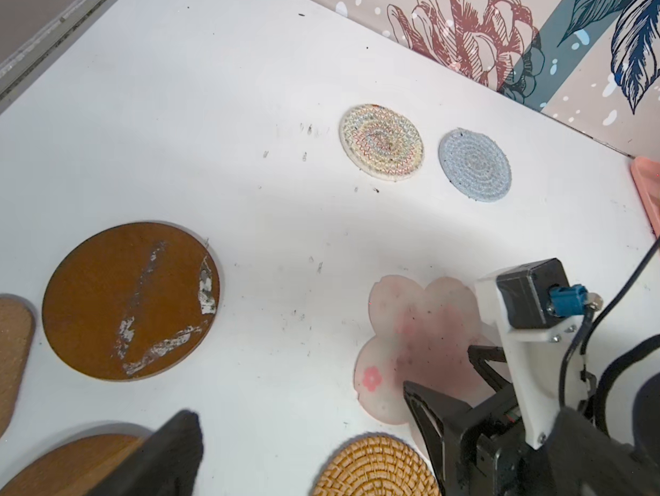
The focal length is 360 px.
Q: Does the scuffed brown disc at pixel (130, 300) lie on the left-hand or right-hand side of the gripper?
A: left
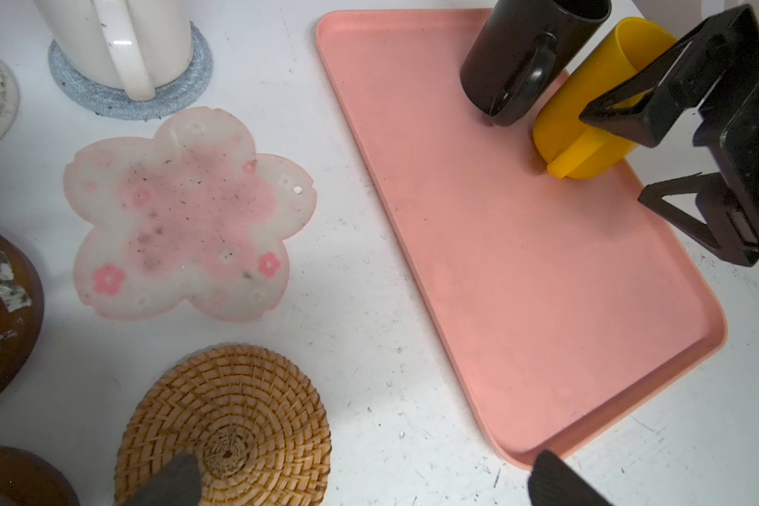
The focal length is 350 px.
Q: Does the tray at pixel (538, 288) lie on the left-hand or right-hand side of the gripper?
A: right
